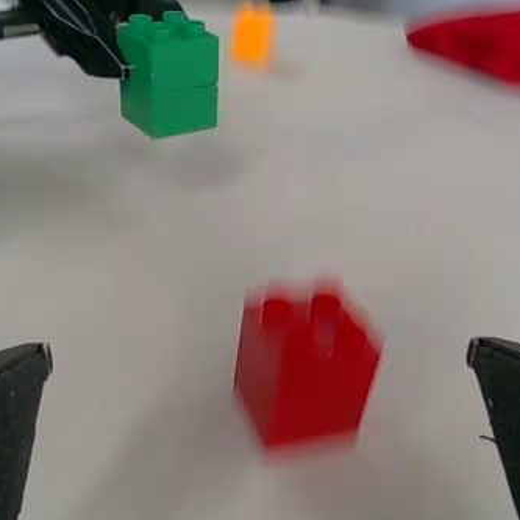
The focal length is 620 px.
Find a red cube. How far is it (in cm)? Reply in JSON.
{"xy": [308, 353], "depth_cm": 17.1}
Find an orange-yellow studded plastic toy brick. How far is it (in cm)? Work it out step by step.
Position in the image: (255, 21)
Endpoints: (251, 65), (255, 6)
Apparent size = √((255 − 251)² + (65 − 6)²) = 59 px
True size ≈ 5.2 cm
Distance = focal length × true size ÷ apparent size = 620 × 5.2 ÷ 59 = 54.6 cm
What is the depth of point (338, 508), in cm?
17.4
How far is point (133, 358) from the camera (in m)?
0.22
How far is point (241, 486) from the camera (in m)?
0.18
